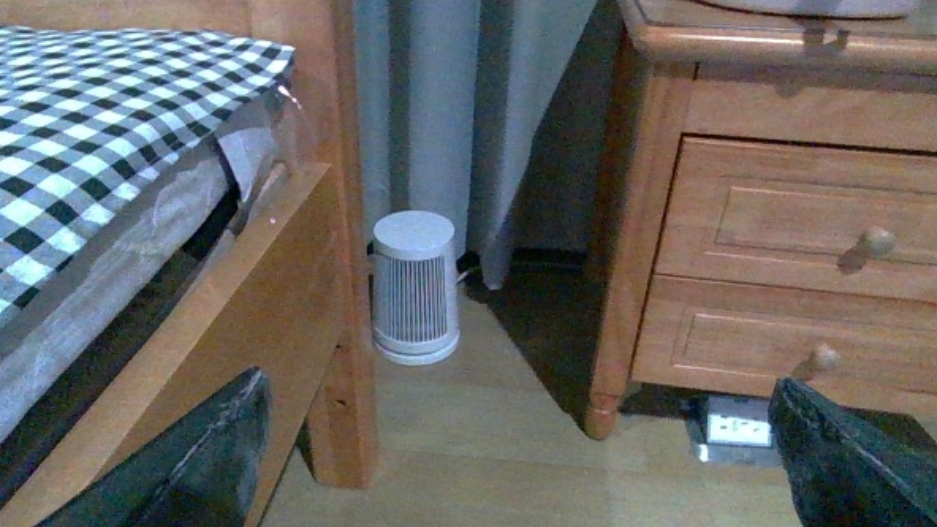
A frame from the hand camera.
[INFO] required lateral move for the checked cover at pixel (68, 144): Left
[INFO] the checked cover at pixel (68, 144) depth along approach from fingertips: 7.0 in
